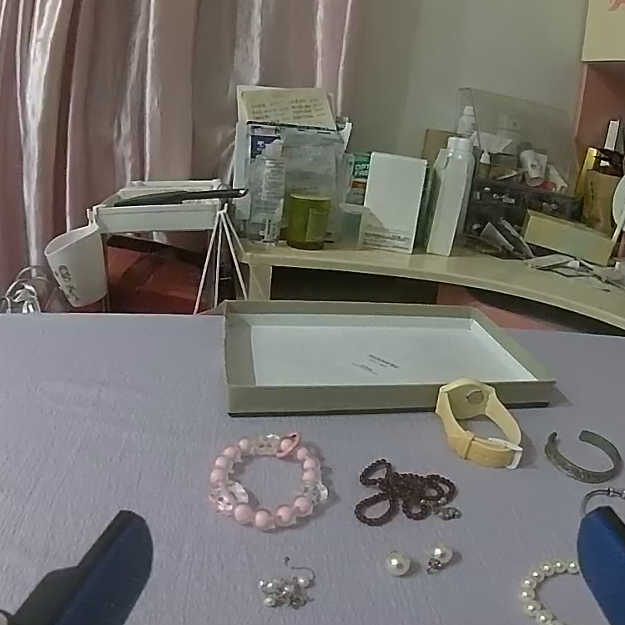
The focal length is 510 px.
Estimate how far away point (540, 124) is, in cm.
122.6
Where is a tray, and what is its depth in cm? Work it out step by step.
Position in the image: (293, 354)
Opposite edges: (224, 358), (528, 354)
Apparent size = √((528 − 224)² + (358 − 354)²) = 304 px
Physical size ≈ 30.9 cm
Depth = focal length × physical size ÷ apparent size = 510 × 30.9 ÷ 304 = 51.8 cm
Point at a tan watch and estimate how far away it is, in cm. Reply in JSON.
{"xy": [464, 399], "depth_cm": 41.5}
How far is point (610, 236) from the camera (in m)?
1.129
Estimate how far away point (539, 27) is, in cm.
112.4
